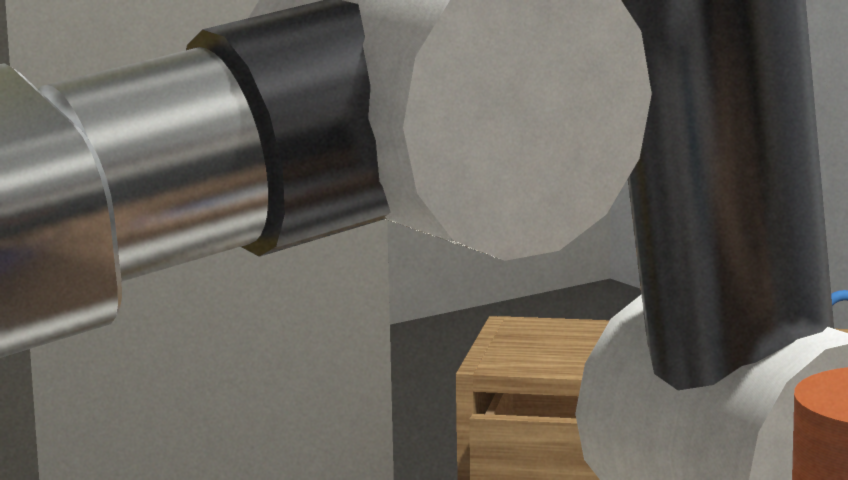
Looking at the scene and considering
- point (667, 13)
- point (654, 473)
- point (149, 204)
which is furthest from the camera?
point (654, 473)

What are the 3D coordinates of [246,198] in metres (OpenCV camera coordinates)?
(-0.049, -0.011, 0.562)

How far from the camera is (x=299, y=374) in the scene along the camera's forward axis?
1932 millimetres

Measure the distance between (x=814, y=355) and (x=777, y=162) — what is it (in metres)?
0.068

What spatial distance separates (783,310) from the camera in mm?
702

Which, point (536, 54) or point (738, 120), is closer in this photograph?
point (536, 54)

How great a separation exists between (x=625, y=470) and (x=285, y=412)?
1.205 m

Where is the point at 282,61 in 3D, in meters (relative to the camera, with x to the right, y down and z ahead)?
(-0.039, -0.049, 0.565)

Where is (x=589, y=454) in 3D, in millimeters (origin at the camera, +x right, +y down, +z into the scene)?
(62, 80, 766)

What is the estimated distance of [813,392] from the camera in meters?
0.315

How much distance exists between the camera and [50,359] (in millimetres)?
1812

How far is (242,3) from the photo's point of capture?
1826 millimetres

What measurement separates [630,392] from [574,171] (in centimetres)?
16.8

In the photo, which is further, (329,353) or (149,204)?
(329,353)

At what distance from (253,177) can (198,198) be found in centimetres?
1.7

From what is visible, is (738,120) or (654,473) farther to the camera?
(654,473)

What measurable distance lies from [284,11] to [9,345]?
13.1cm

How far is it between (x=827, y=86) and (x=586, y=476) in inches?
99.05

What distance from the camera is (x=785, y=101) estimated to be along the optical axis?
2.239ft

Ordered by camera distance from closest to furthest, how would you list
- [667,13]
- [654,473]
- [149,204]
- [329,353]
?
[149,204] < [667,13] < [654,473] < [329,353]

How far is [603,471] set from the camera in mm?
765

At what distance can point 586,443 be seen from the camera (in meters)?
0.765

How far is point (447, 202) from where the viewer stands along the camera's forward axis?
569mm
